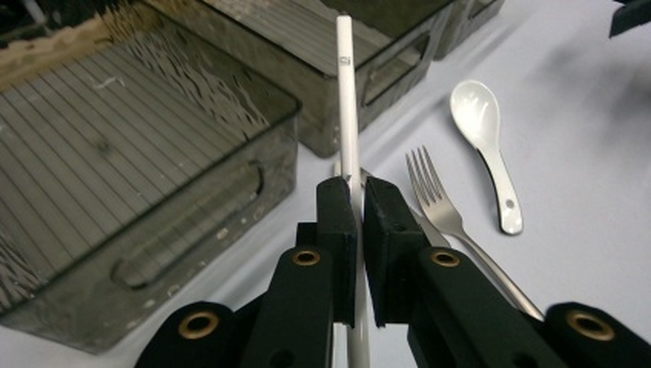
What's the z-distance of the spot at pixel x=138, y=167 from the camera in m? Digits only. 0.237
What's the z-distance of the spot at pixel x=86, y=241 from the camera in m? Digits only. 0.205
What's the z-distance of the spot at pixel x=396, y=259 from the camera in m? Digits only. 0.078
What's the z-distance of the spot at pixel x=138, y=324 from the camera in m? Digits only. 0.181
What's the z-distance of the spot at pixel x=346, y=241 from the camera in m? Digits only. 0.078
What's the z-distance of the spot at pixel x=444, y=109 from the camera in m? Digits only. 0.296
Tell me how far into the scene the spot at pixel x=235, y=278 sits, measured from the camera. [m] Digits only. 0.201
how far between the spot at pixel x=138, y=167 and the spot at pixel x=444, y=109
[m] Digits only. 0.253
